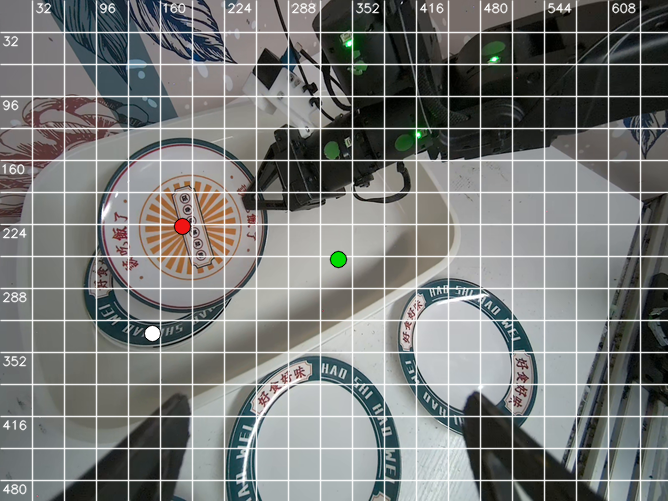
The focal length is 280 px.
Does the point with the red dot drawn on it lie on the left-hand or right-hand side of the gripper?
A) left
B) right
A) left

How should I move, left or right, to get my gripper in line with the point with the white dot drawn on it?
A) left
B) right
A) left

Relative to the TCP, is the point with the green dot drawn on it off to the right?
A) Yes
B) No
A) Yes

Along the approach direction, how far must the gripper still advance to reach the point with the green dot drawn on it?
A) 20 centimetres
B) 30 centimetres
B) 30 centimetres

